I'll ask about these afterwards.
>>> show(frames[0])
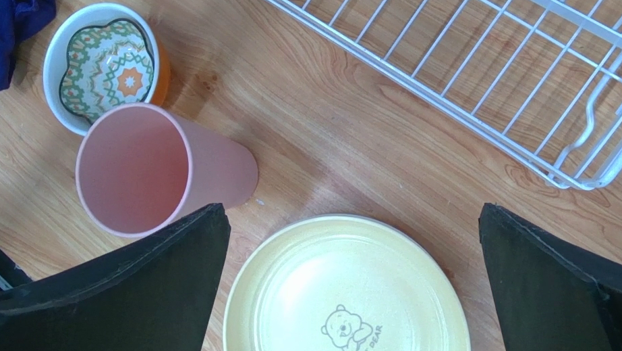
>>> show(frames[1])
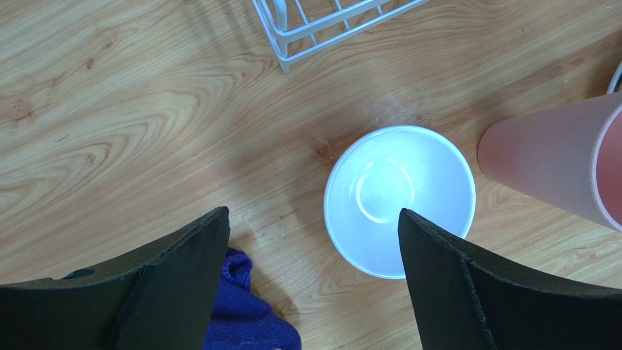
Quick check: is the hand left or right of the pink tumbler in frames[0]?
Right.
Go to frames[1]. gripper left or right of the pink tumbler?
Left.
